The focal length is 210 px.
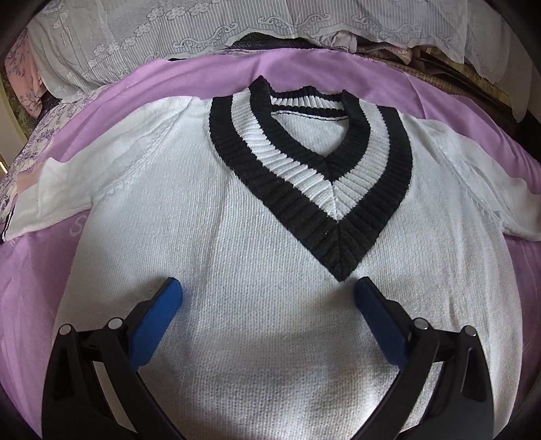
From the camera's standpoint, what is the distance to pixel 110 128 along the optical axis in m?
0.193

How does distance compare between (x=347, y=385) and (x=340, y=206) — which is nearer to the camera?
(x=347, y=385)

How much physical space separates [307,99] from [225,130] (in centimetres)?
10.9

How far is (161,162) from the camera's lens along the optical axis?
0.504 ft

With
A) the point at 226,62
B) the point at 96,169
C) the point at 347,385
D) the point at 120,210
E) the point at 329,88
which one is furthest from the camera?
the point at 226,62

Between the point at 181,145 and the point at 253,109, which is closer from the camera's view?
the point at 181,145

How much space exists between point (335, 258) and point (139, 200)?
0.459ft

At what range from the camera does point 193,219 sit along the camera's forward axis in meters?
0.126

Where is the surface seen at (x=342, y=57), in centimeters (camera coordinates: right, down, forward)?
(12.4, -28.1, 25.5)

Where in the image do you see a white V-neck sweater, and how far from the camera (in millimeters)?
(270, 271), 107 millimeters

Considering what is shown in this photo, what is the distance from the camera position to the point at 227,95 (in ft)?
0.745

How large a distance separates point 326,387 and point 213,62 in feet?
1.382

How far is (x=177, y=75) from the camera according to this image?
249mm

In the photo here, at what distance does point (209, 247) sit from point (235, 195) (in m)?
0.039

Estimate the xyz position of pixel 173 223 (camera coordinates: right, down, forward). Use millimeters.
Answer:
(-61, 1, 125)

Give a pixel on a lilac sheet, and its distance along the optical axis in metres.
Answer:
(142, 81), 0.251 metres

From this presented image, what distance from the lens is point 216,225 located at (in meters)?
0.122

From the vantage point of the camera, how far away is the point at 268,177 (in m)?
0.145

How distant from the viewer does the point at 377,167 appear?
149 millimetres
